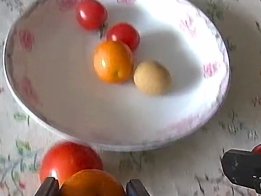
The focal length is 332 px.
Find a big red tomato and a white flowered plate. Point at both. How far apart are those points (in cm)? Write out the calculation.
Big red tomato: at (71, 158), depth ≈ 20.4 cm
White flowered plate: at (51, 95), depth ≈ 26.0 cm
Gap across the image ≈ 4.6 cm
Depth gap = 26.0 - 20.4 = 5.6 cm
Straight-line distance = √(gap across the image² + depth gap²) = √(4.6² + 5.6²) = 7.2 cm
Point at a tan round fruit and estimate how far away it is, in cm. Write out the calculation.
Position in the image: (152, 77)
Edges: (134, 69), (169, 87)
Size in the image = √((169 - 134)² + (87 - 69)²) = 39 px
Actual size ≈ 3.1 cm
Depth = focal length × actual size / size in the image = 332 × 3.1 / 39 = 26.4 cm
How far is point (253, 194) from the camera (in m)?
0.230
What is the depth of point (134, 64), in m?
0.289
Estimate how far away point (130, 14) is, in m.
0.316
